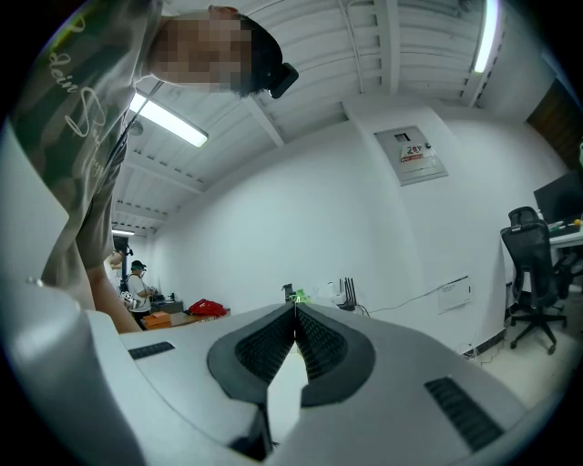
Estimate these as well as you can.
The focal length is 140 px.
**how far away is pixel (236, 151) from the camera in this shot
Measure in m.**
It's about 1.76m away.

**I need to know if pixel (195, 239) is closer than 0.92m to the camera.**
No.

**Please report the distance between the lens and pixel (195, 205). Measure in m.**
It's roughly 2.22m from the lens.

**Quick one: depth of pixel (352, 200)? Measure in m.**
Estimated at 1.22m.

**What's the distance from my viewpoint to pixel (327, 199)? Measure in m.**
Looks like 1.32m.

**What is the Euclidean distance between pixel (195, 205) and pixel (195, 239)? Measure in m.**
Close to 0.68m.

